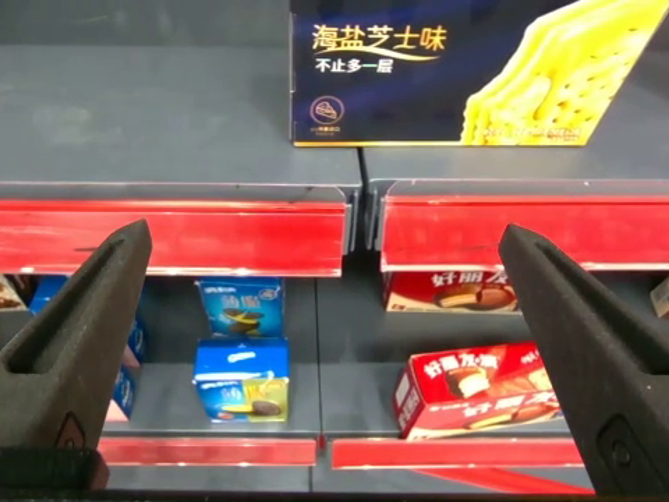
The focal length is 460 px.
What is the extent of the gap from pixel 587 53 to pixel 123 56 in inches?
10.78

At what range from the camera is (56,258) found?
230 millimetres

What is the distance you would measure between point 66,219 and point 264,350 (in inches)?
11.54

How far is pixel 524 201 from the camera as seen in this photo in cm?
24.1

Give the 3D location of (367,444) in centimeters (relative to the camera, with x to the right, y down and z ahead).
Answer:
(3.8, 23.3, 55.3)

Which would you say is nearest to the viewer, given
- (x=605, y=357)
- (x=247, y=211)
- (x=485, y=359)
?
(x=605, y=357)

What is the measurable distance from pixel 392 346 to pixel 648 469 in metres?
0.56

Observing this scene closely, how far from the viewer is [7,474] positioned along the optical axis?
0.179ft

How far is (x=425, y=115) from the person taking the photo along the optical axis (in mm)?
239

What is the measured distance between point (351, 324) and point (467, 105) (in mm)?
441

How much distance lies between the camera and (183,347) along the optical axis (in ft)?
1.93

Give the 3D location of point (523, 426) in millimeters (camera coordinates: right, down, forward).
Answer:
(227, 212, 568)

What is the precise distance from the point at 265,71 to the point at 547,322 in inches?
9.73

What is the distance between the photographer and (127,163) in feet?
0.77

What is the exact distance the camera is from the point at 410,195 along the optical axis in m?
0.24

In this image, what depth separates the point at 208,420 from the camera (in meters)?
0.53

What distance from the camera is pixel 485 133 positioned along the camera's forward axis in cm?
25.0

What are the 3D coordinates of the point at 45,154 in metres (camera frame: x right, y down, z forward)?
(-0.158, -0.053, 0.234)

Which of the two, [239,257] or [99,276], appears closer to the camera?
[99,276]

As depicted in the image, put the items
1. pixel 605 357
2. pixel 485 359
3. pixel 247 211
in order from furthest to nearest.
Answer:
pixel 485 359 → pixel 247 211 → pixel 605 357

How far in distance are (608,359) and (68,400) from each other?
3.70 inches

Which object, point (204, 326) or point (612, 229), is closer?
point (612, 229)

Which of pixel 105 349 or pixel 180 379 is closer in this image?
pixel 105 349
